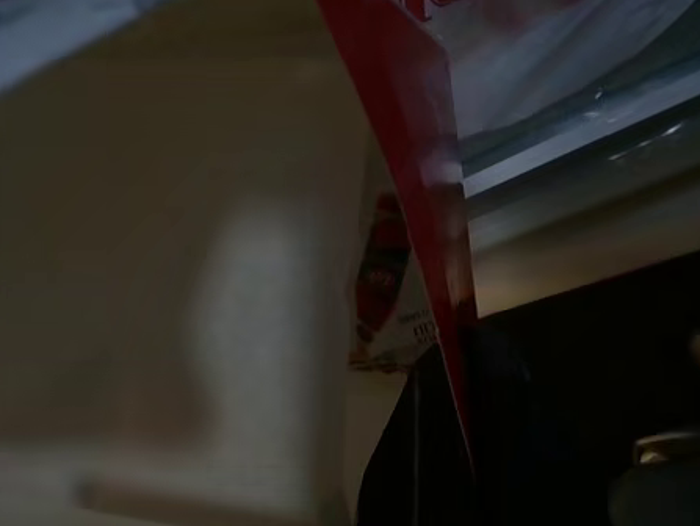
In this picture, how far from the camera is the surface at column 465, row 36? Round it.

28 centimeters

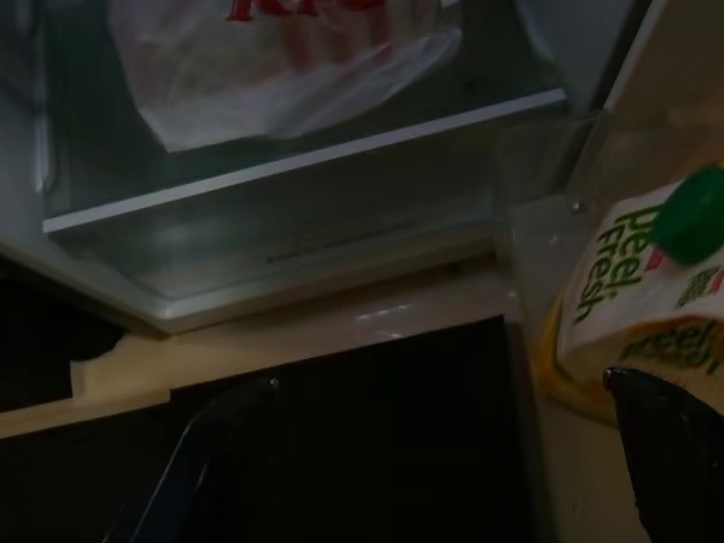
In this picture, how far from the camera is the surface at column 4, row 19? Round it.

45 centimeters

